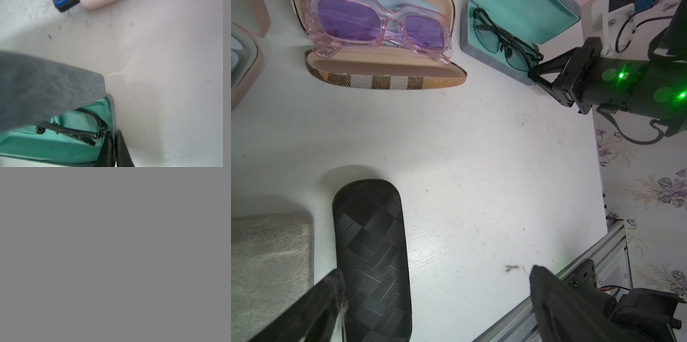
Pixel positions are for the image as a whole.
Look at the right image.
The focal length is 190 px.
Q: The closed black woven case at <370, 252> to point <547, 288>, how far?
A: roughly 137 mm
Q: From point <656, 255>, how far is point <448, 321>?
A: Around 620 mm.
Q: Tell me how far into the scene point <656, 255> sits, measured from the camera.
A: About 562 mm from the camera.
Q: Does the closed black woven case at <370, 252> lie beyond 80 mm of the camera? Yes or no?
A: yes
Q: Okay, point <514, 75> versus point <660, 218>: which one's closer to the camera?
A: That's point <514, 75>.
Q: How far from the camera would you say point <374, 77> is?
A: It's roughly 153 mm from the lens.
